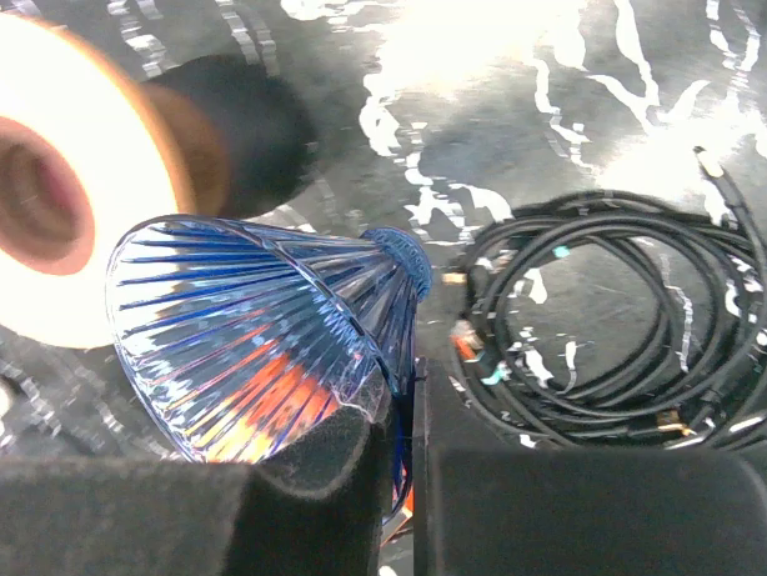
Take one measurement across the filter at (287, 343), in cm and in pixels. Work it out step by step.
True size ≈ 7.9 cm
Edge pixels: (113, 332), (413, 352)
Size in pixels = √((413 - 113)² + (352 - 332)²) = 301 px
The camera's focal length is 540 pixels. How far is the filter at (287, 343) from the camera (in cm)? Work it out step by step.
Depth = focal length × true size / size in pixels = 540 × 7.9 / 301 = 14.2 cm
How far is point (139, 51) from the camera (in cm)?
31.0
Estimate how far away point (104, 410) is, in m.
0.449
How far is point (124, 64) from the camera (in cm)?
31.4
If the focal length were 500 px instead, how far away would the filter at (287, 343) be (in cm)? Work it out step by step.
Depth = focal length × true size / size in pixels = 500 × 7.9 / 301 = 13.1 cm
